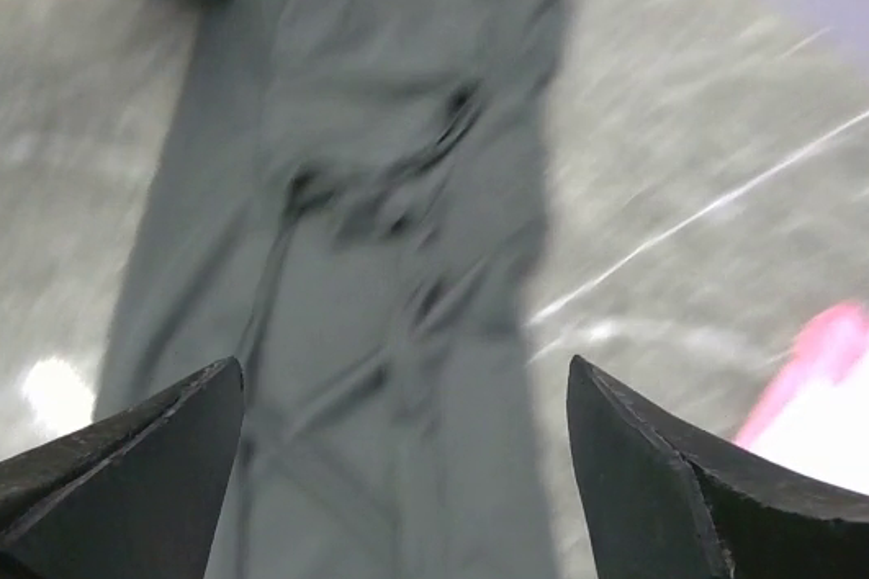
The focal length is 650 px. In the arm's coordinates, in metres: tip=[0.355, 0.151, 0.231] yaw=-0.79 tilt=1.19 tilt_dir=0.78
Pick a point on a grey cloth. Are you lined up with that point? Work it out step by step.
Grey cloth: at (342, 234)
Spot straight below the gripper: (412, 451)
Offset right in the picture ≈ -0.044 m
Offset up in the picture ≈ 0.130 m
Picture right, in the arm's axes = (cos(yaw), sin(yaw)) = (cos(-0.79), sin(-0.79)) = (0.704, -0.710)
Picture up, in the arm's axes = (-sin(yaw), cos(yaw)) = (0.710, 0.704)
Move = offset right × picture right + offset up × picture up = -0.044 × (0.704, -0.710) + 0.130 × (0.710, 0.704) = (0.061, 0.123) m
New position = tip + move = (0.355, 0.151) + (0.061, 0.123) = (0.416, 0.274) m
Length of the move = √(0.061² + 0.123²) = 0.137 m
Lined up (within 0.02 m)? 0.137 ≥ 0.02, so no
